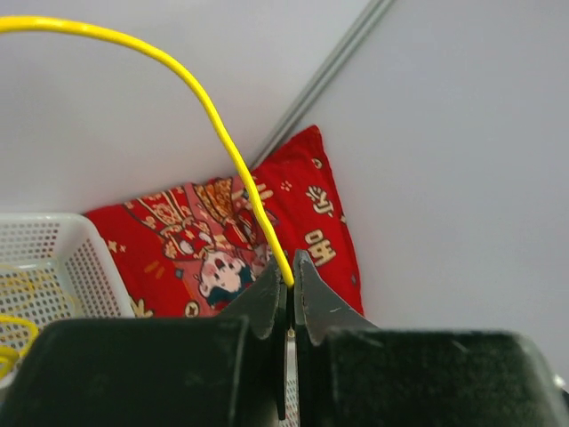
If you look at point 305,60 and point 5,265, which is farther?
point 305,60

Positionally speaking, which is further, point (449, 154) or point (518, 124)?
point (449, 154)

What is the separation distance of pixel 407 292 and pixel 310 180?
336 millimetres

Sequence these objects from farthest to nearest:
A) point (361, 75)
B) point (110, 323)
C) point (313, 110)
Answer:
point (313, 110)
point (361, 75)
point (110, 323)

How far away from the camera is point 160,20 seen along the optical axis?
0.473 metres

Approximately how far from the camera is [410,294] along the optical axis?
2.557 ft

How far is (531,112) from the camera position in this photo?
0.627 m

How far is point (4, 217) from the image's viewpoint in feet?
1.791

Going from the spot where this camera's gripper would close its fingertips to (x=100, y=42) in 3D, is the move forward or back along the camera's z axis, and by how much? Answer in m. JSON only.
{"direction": "forward", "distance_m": 0.297}

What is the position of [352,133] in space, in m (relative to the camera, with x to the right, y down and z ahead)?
(0.147, -0.186, 0.806)

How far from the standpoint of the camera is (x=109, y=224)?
652mm

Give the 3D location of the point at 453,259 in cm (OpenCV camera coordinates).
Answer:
(34.5, 9.5, 72.4)

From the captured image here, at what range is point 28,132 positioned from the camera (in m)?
0.479

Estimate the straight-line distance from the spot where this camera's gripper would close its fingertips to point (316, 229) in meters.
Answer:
0.618

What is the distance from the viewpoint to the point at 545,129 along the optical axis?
619 millimetres

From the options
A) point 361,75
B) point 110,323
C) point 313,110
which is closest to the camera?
point 110,323

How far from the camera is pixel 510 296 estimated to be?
0.676 metres

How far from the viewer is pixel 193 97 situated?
2.044 ft

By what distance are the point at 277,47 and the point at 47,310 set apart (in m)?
0.624

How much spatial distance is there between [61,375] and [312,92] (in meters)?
0.847

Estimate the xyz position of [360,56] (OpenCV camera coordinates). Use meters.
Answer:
(0.160, -0.352, 0.772)

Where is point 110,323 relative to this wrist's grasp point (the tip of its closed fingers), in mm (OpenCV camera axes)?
(-19, -8, -115)

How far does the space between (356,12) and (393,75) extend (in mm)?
150

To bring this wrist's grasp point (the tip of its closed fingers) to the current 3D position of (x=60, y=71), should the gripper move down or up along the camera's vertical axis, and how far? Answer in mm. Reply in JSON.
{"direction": "up", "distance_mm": 203}

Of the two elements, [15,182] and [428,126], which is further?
[428,126]

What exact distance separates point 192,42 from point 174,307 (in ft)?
1.442

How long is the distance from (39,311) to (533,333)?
89.7 centimetres
